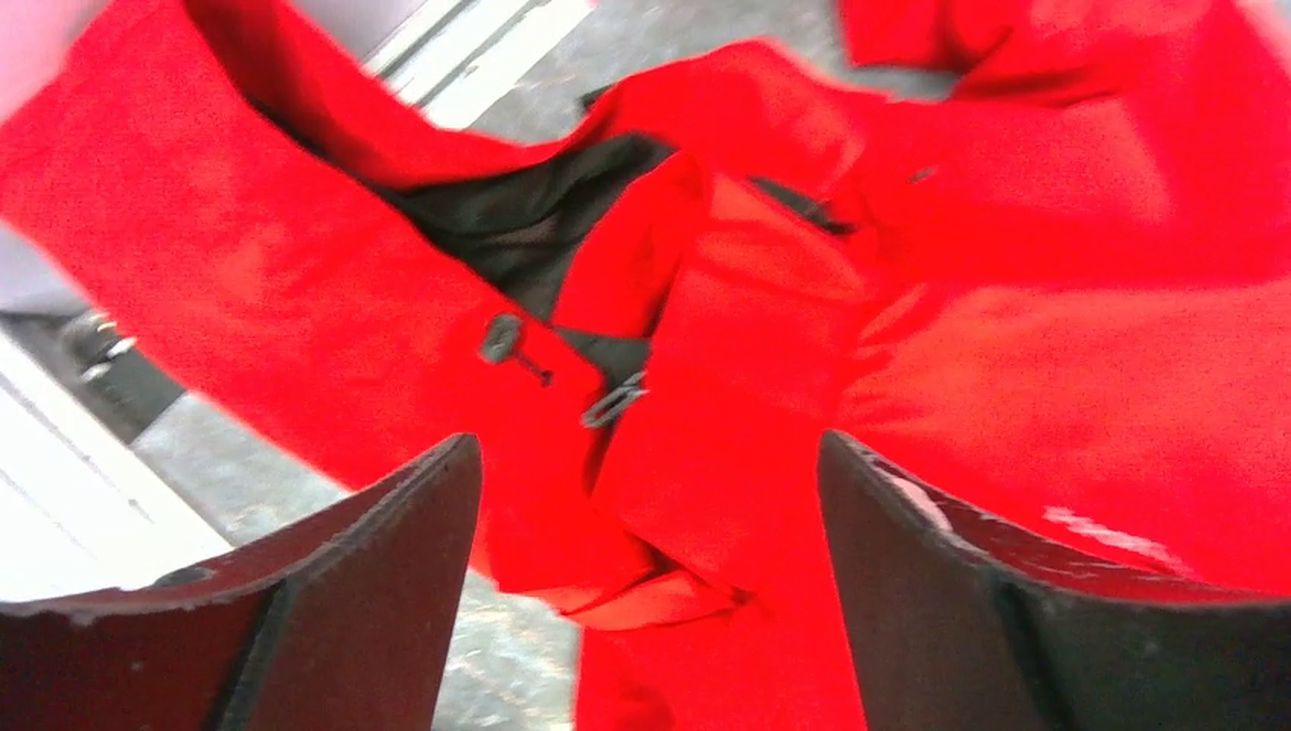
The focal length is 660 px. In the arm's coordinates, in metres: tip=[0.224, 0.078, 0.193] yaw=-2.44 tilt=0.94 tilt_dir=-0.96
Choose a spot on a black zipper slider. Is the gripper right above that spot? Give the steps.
Black zipper slider: pixel (603, 411)
Where the gripper would land: (614, 428)
Offset right in the picture ≈ -0.005 m
Offset up in the picture ≈ 0.007 m
Picture right, in the arm's axes = (cos(yaw), sin(yaw)) = (cos(-2.44), sin(-2.44)) = (-0.764, -0.645)
Picture up, in the arm's axes = (-sin(yaw), cos(yaw)) = (0.645, -0.764)
Move = offset right × picture right + offset up × picture up = -0.005 × (-0.764, -0.645) + 0.007 × (0.645, -0.764) = (0.008, -0.002) m
Target = tip + move = (0.224, 0.078) + (0.008, -0.002) = (0.232, 0.076) m
Length of the move = √(0.008² + (-0.002)²) = 0.008 m
Lined up (within 0.02 m)? 0.008 < 0.02, so yes
